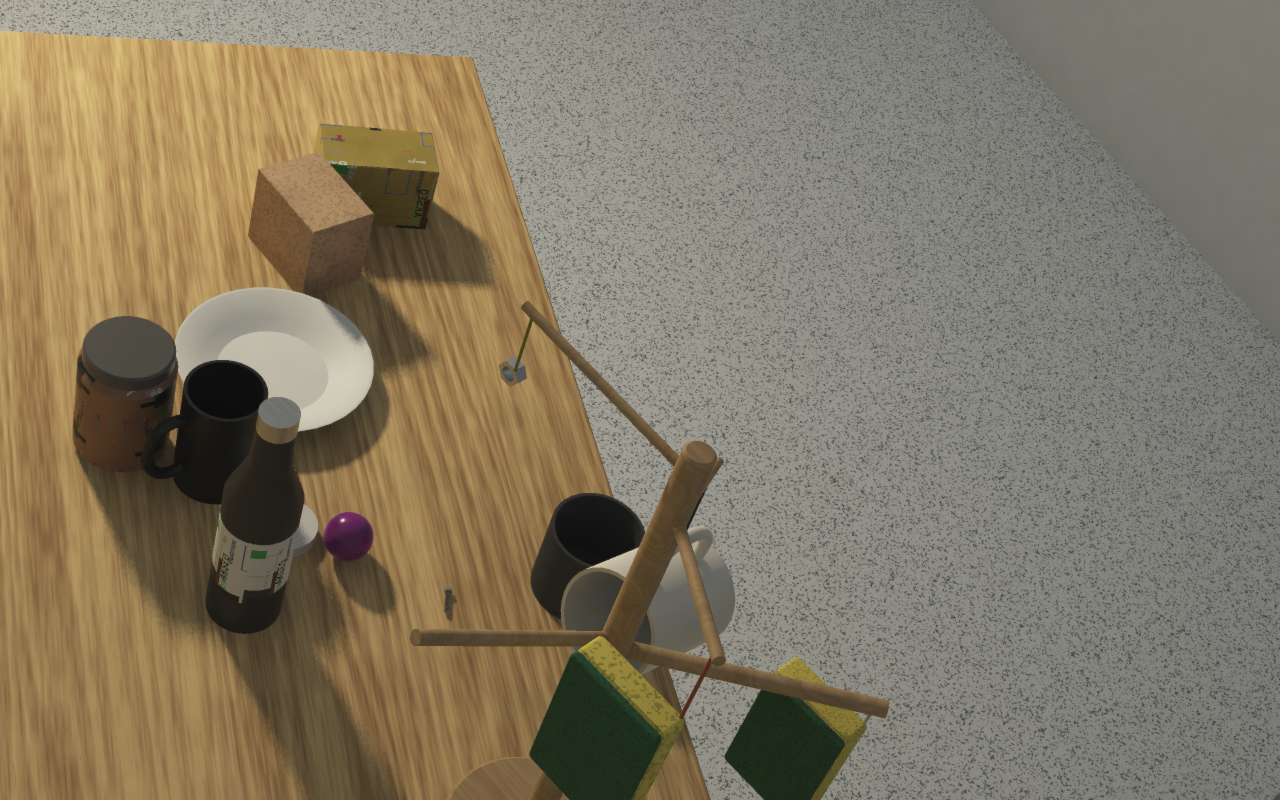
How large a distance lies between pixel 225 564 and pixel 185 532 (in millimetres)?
120

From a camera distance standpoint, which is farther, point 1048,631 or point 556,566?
point 1048,631

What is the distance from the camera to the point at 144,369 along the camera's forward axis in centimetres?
141.6

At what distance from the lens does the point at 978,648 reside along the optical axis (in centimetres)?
285.9

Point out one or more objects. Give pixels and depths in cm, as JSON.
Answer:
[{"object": "box", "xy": [384, 170], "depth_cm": 172.1}, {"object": "nut", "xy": [510, 374], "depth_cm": 114.6}]

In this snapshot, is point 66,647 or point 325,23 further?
point 325,23

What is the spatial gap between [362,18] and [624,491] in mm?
1237

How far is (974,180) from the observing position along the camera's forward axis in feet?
12.261

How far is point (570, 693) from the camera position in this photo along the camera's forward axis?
1.061 meters

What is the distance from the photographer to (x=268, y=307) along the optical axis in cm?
164.0

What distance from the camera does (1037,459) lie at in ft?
10.506

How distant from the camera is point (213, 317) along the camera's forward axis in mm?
1610

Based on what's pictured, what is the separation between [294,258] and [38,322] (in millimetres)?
235

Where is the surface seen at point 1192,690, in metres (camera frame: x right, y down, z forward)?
(0.904, 0.475, 2.923)

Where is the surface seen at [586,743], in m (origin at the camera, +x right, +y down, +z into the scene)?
(-0.032, 0.206, 1.070)

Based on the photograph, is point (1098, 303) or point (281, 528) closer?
point (281, 528)

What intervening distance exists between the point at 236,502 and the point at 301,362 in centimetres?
32.5

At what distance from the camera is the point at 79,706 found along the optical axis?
133.2cm
